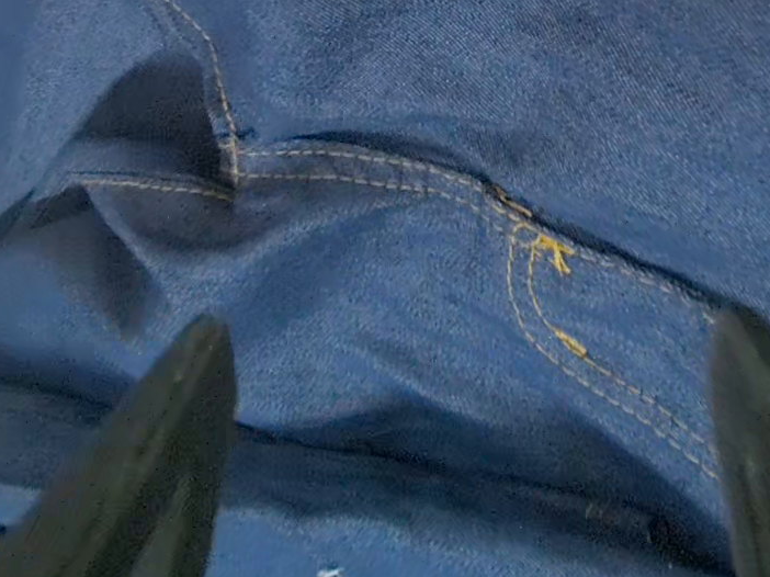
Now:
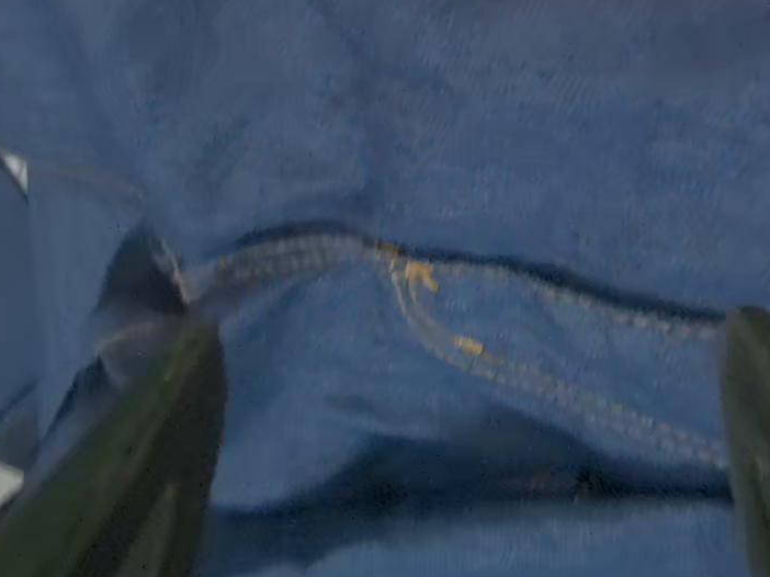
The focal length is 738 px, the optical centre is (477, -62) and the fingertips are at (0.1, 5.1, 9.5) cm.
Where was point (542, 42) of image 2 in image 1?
out of view
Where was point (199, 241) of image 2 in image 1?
[286, 121]
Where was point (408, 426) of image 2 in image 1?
[449, 395]
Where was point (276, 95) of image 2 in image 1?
out of view
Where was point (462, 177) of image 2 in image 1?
[685, 173]
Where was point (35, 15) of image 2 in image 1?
out of view
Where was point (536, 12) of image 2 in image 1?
out of view
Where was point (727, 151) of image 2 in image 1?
out of view
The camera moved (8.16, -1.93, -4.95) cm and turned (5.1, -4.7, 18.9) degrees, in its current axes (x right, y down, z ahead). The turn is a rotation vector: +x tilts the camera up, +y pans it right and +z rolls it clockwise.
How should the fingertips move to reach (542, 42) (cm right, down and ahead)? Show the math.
In image 1: out of view, so can't triangulate
Depth: about 17.9 cm
Right of the camera = (x - centre x) * depth / focal length = (542 - 477) * 17.9 / 738 = 1.6 cm
Down from the camera = (y - centre y) * depth / focal length = (42 - (-62)) * 17.9 / 738 = 2.5 cm
Offset = (right, down, depth) - fingertips = (1.6, 2.5, 17.9) - (0.1, 5.1, 9.5) = (1.5, -2.6, 8.4) cm
Between the fingers? no
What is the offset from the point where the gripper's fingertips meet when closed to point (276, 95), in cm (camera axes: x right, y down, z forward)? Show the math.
In image 1: out of view, so can't triangulate
Depth: about 20.9 cm
Right of the camera: about -5.7 cm
Down from the camera: about 4.2 cm
Offset = (right, down, depth) - fingertips = (-5.7, 4.2, 20.9) - (0.1, 5.1, 9.5) = (-5.8, -0.9, 11.4) cm
Between the fingers? no
